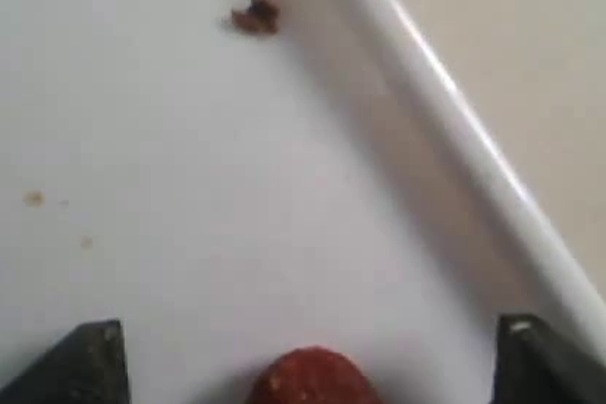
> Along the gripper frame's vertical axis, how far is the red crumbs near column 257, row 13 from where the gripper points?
up: 5.4 centimetres
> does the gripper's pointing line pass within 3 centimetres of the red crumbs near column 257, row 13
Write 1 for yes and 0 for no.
0
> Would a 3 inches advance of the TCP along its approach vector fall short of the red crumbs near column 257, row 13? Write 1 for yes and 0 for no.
0
